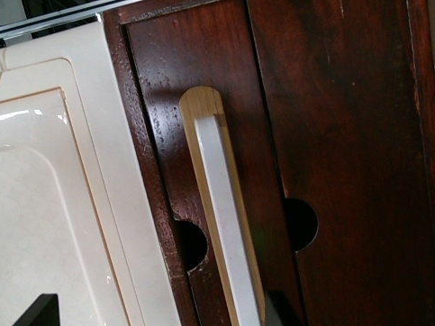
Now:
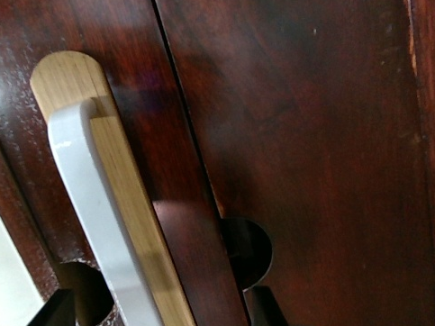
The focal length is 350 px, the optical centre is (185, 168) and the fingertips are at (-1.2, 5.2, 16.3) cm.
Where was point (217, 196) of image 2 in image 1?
[284, 183]
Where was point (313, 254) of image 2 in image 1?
[346, 230]
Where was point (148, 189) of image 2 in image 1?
[239, 175]
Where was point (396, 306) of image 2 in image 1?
[405, 277]
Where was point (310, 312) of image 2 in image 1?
[342, 273]
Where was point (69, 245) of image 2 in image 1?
[183, 208]
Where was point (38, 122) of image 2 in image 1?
[178, 127]
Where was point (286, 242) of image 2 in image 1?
[328, 220]
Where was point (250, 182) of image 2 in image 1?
[306, 175]
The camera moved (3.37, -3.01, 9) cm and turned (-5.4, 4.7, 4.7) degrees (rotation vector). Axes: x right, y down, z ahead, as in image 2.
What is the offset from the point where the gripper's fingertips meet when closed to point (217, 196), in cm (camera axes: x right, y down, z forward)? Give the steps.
Match in image 1: (284, 183)
Lens distortion: small
Corrected for the turn = (284, 183) rotated by (5.4, -4.7, -4.7) degrees = (253, 143)
Parallax in y = 143 - 196 = -53 px
Pixels from centre = 143 - 168 = -25 px
Depth = (focal length · move down - pixels from centre · move ahead) / parallax = (350 · (-3.01) - (-25) · 9) / (-53) = (-1053.5 - (-225)) / (-53) = -828.5 / (-53) = 15.6 cm
Right of the camera = (x - centre x) · depth / focal length = (217 - 185) · 15.6 / 350 = 1.4 cm
Down from the camera = (y - centre y) · depth / focal length = (196 - 168) · 15.6 / 350 = 1.2 cm
From the fingertips = (right, down, depth) - fingertips = (1.4, 1.2, 15.6) - (-1.2, 5.2, 16.3) = (2.6, -4.0, -0.7) cm
Is that point where the fingertips would close? no
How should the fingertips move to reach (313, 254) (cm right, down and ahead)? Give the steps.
Match in image 1: (346, 230)
Lens distortion: small
Corrected for the turn = (346, 230) rotated by (5.4, -4.7, -4.7) degrees = (314, 183)
Parallax in y = 183 - 254 = -71 px
Pixels from centre = 183 - 168 = 15 px
Depth = (focal length · move down - pixels from centre · move ahead) / parallax = (350 · (-3.01) - 15 · 9) / (-71) = (-1053.5 - 135) / (-71) = -1188.5 / (-71) = 16.7 cm
Right of the camera = (x - centre x) · depth / focal length = (313 - 185) · 16.7 / 350 = 6.1 cm
Down from the camera = (y - centre y) · depth / focal length = (254 - 168) · 16.7 / 350 = 4.1 cm
From the fingertips = (right, down, depth) - fingertips = (6.1, 4.1, 16.7) - (-1.2, 5.2, 16.3) = (7.3, -1.1, 0.4) cm
Is that point where the fingertips would close? no
